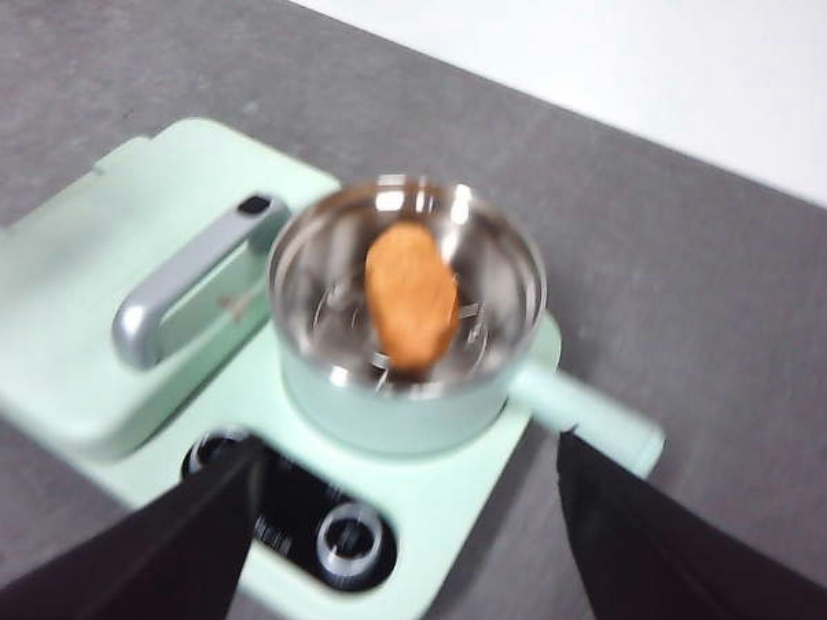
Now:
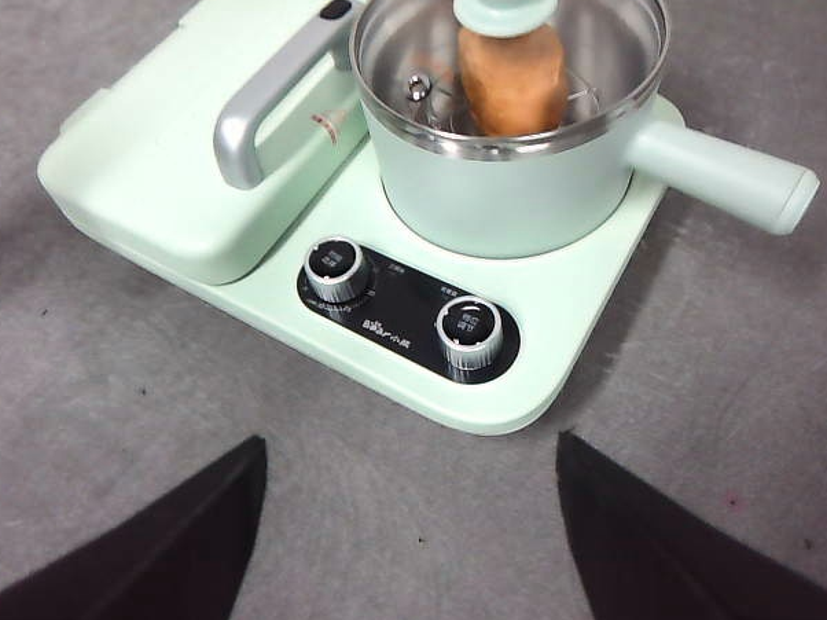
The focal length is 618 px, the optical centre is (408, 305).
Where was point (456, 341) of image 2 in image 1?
[335, 550]
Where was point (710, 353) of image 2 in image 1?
[570, 559]
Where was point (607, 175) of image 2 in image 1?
[489, 404]
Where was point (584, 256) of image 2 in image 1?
[464, 465]
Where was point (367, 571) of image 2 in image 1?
out of view
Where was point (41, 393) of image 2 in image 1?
out of view
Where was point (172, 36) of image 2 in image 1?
[85, 179]
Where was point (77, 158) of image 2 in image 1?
out of view
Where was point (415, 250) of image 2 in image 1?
[306, 442]
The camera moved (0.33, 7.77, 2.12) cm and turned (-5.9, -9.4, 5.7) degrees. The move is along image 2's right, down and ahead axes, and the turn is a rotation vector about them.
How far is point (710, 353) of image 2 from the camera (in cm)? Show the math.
In image 1: (570, 559)
Lens distortion: small
With the camera's turn undone = (570, 559) rotated by (5.9, 9.4, -5.7) degrees = (699, 478)
Disparity in y = 478 - 353 = 125 px
Pixels from centre = 478 - 305 = 173 px
Depth = (focal length * move down - pixels from centre * move ahead) / disparity = (618 * 7.77 - 173 * 2.12) / 125 = (4801.86 - 366.76) / 125 = 4435.1 / 125 = 35.5 cm
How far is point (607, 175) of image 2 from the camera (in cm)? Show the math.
In image 1: (489, 404)
Lens distortion: small
With the camera's turn undone = (489, 404) rotated by (5.9, 9.4, -5.7) degrees = (600, 328)
Disparity in y = 328 - 175 = 153 px
Pixels from centre = 328 - 305 = 23 px
Depth = (focal length * move down - pixels from centre * move ahead) / disparity = (618 * 7.77 - 23 * 2.12) / 153 = (4801.86 - 48.76) / 153 = 4753.1 / 153 = 31.1 cm
